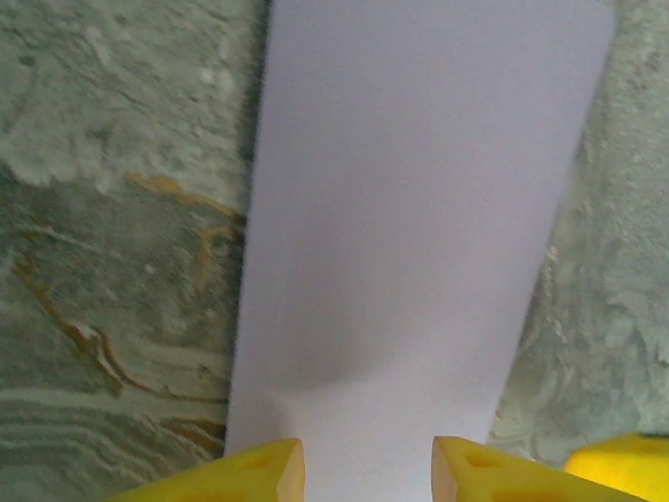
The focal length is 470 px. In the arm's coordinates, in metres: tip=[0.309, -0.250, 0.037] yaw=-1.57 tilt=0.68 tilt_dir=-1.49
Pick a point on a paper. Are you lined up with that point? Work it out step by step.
Paper: pixel (413, 202)
Where the gripper would land, going straight down: (314, 416)
Gap right in the image ≈ 0.027 m
Gap up in the image ≈ 0.045 m
Image right, in the arm's axes = (cos(yaw), sin(yaw)) = (cos(-1.57), sin(-1.57)) = (0.001, -1.000)
Image up, in the arm's axes = (-sin(yaw), cos(yaw)) = (1.000, 0.001)
Move = gap right * image right + gap up * image up = 0.027 * (0.001, -1.000) + 0.045 * (1.000, 0.001) = (0.045, -0.027) m
New position = tip + move = (0.309, -0.250) + (0.045, -0.027) = (0.354, -0.277) m
Length of the move = sqrt(0.045^2 + (-0.027)^2) = 0.052 m
Lined up (within 0.02 m)? 0.052 >= 0.02, so no
